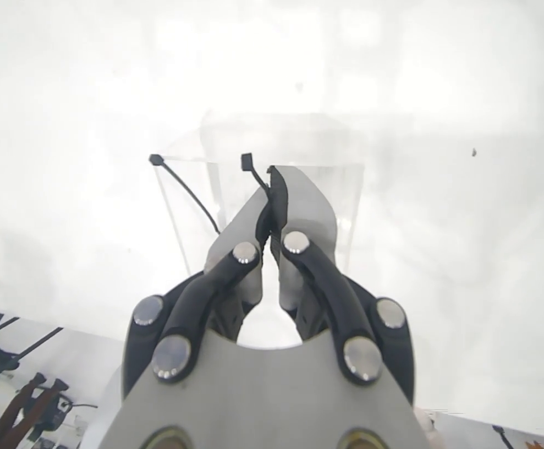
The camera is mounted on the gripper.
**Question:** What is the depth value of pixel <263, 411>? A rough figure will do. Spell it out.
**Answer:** Six centimetres

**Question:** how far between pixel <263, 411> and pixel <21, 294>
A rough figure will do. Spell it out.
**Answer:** Forty-two centimetres

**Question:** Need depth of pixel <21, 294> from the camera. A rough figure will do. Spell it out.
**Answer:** Thirty-three centimetres

